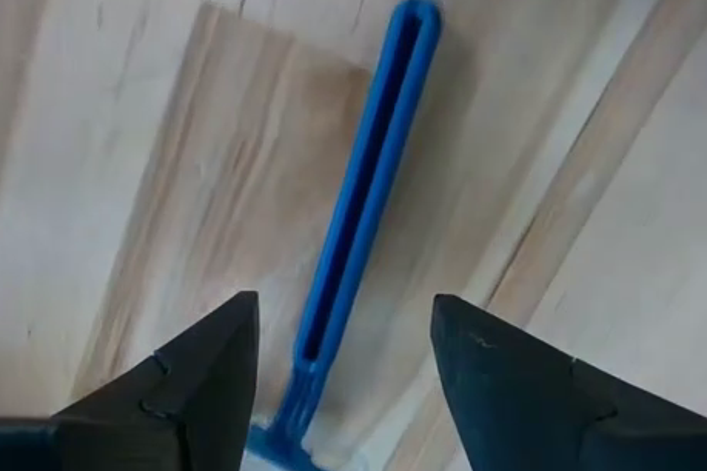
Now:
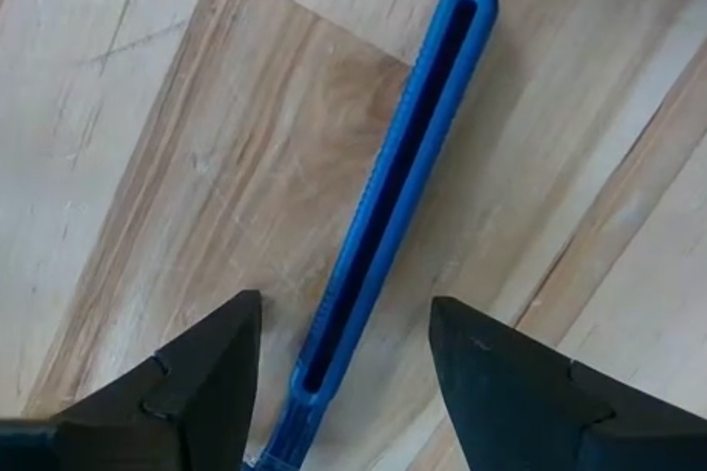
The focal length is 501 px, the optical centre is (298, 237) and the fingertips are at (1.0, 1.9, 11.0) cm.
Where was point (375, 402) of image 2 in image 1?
[372, 370]
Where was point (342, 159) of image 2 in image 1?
[323, 157]
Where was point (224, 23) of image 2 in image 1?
[213, 52]
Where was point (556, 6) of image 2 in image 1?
[500, 12]
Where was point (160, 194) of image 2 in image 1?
[172, 200]
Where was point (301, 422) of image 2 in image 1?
[305, 388]
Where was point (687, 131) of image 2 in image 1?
[634, 112]
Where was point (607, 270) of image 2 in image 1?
[572, 241]
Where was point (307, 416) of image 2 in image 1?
[311, 382]
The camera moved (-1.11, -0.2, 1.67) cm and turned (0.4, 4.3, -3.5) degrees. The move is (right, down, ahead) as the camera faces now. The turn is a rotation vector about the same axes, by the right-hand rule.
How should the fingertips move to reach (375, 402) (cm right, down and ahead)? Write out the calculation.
Same point in image 1: (372, 370)
Lens distortion: small
Corrected for the turn = (372, 370) rotated by (-0.4, -4.3, 3.5) degrees = (326, 376)
Parallax in x = 326 - 375 = -49 px
Pixels from centre = 326 - 298 = 28 px
Depth = (focal length * move right - pixels from centre * move ahead) / parallax = (501 * (-1.11) - 28 * 1.67) / (-49) = (-556.11 - 46.76) / (-49) = -602.87 / (-49) = 12.3 cm
Right of the camera = (x - centre x) * depth / focal length = (375 - 298) * 12.3 / 501 = 1.9 cm
Down from the camera = (y - centre y) * depth / focal length = (402 - 237) * 12.3 / 501 = 4.1 cm
Offset = (right, down, depth) - fingertips = (1.9, 4.1, 12.3) - (1.0, 1.9, 11.0) = (0.9, 2.2, 1.3) cm
Between the fingers? no
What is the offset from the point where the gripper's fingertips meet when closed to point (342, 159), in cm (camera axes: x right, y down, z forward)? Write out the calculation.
Same point in image 1: (323, 157)
Lens distortion: small
Corrected for the turn = (323, 157) rotated by (-0.4, -4.3, 3.5) degrees = (290, 161)
Parallax in x = 290 - 342 = -52 px
Pixels from centre = 290 - 298 = -8 px
Depth = (focal length * move right - pixels from centre * move ahead) / parallax = (501 * (-1.11) - (-8) * 1.67) / (-52) = (-556.11 - (-13.36)) / (-52) = -542.75 / (-52) = 10.4 cm
Right of the camera = (x - centre x) * depth / focal length = (342 - 298) * 10.4 / 501 = 0.9 cm
Down from the camera = (y - centre y) * depth / focal length = (159 - 237) * 10.4 / 501 = -1.6 cm
Offset = (right, down, depth) - fingertips = (0.9, -1.6, 10.4) - (1.0, 1.9, 11.0) = (-0.1, -3.5, -0.6) cm
Between the fingers? no
